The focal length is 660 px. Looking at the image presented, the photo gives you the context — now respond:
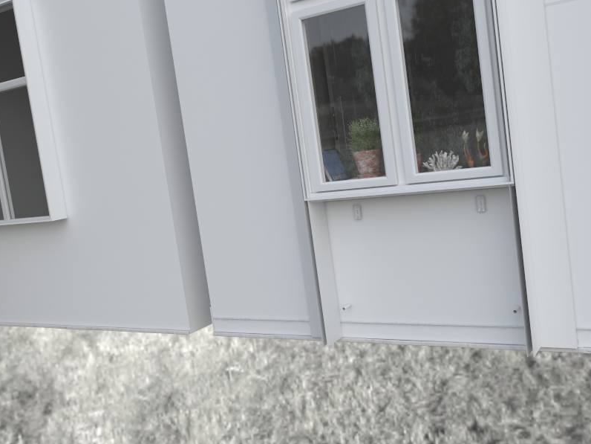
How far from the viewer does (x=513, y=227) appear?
3.06 metres

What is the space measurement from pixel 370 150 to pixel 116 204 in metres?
1.98

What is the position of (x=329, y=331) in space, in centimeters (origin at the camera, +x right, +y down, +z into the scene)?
(18, 59, 355)

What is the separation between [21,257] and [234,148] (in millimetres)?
2251

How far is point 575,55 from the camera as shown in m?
2.79

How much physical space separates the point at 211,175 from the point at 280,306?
2.91 feet

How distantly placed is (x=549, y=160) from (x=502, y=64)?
18.9 inches

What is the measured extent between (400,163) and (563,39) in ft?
2.98

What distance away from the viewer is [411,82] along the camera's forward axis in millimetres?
3082

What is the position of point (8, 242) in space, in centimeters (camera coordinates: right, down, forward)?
(-221, 16, 515)

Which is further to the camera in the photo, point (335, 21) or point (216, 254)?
point (216, 254)

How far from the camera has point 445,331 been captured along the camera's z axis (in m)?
3.33

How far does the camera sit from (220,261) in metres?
4.05

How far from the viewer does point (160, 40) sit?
13.7ft

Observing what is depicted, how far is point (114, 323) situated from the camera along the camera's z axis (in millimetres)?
4656

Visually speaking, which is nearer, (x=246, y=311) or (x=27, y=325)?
(x=246, y=311)

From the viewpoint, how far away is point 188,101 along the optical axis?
3.97 meters

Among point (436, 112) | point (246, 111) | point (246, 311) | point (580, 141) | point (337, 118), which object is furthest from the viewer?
point (246, 311)

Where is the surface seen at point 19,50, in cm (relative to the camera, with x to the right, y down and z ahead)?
(-272, -169, 654)

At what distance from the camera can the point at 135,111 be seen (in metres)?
4.21

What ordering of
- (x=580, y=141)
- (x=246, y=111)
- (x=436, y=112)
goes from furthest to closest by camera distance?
1. (x=246, y=111)
2. (x=436, y=112)
3. (x=580, y=141)

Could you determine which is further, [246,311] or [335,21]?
[246,311]

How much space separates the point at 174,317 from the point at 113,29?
189 centimetres
